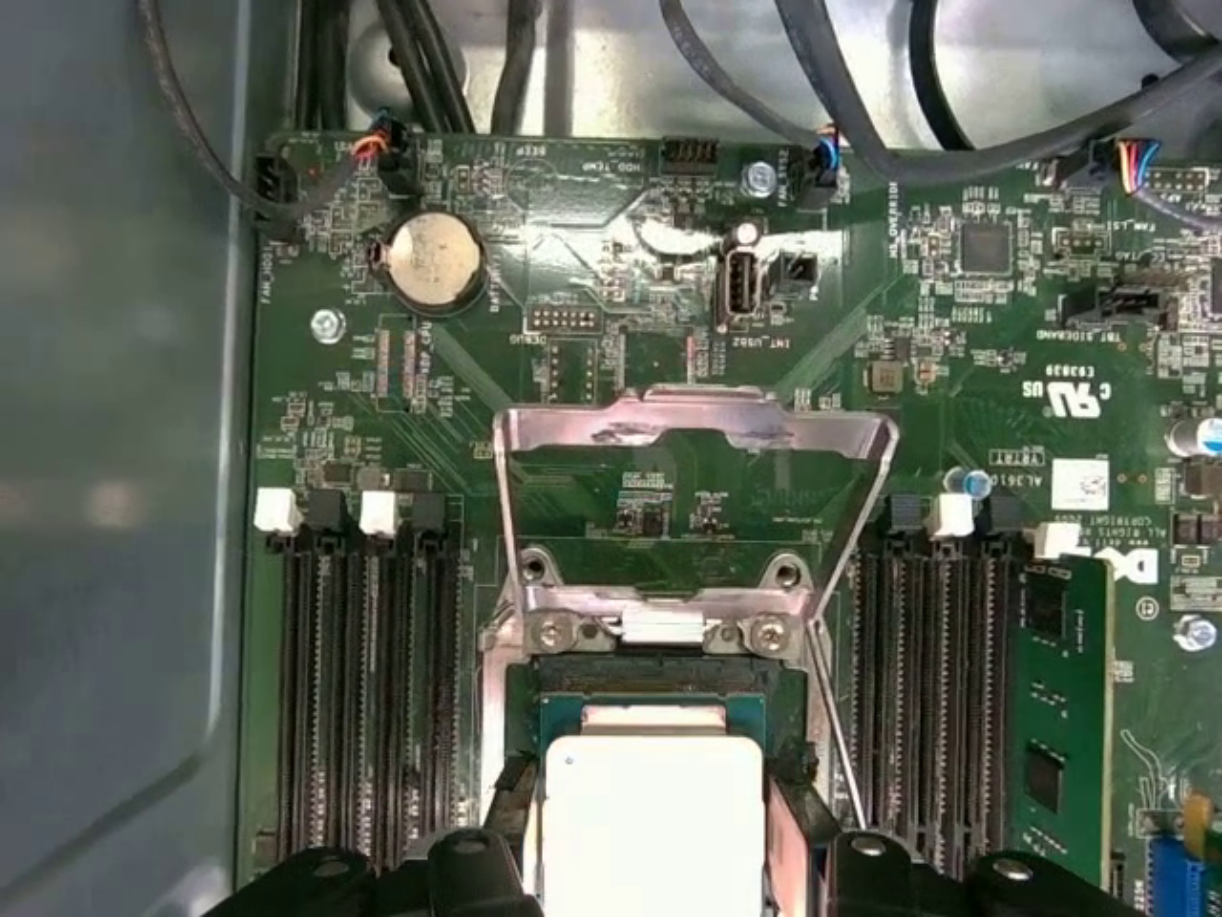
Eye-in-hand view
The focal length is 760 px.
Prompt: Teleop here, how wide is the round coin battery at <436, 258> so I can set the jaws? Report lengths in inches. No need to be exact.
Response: About 1 in, judging by the image.

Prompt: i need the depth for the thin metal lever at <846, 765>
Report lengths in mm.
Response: Depth: 165 mm.

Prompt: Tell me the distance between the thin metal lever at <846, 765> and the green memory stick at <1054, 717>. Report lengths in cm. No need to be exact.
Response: About 4 cm apart.

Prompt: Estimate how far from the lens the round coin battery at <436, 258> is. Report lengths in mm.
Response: Around 161 mm.

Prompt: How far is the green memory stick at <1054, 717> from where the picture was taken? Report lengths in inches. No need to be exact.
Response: The camera is 6 in from the green memory stick at <1054, 717>.

